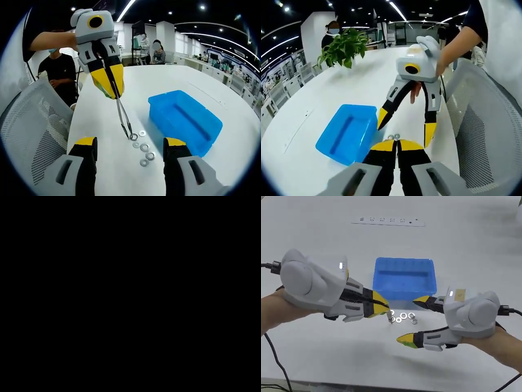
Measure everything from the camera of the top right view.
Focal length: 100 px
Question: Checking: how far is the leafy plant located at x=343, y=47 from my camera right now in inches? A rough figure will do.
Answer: 18in

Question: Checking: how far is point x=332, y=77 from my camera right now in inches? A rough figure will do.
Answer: 27in

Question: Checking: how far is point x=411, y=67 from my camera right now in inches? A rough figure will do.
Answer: 6in

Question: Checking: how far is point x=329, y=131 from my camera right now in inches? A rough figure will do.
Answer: 8in

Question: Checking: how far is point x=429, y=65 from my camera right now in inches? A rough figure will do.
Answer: 6in

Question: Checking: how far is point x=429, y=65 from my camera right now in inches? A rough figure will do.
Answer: 6in

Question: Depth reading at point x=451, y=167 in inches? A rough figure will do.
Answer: 5in

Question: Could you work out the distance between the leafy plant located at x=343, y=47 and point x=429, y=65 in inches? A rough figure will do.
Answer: 21in

